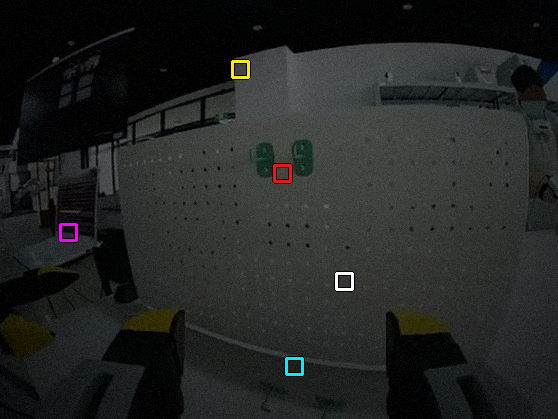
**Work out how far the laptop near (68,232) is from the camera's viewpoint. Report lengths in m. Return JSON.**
{"estimate_m": 0.648}

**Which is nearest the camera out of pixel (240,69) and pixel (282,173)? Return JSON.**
{"estimate": "pixel (282,173)"}

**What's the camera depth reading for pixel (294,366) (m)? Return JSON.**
{"estimate_m": 0.335}

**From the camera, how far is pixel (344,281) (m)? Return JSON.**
{"estimate_m": 0.302}

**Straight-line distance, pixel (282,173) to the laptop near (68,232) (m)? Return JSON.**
{"estimate_m": 0.841}

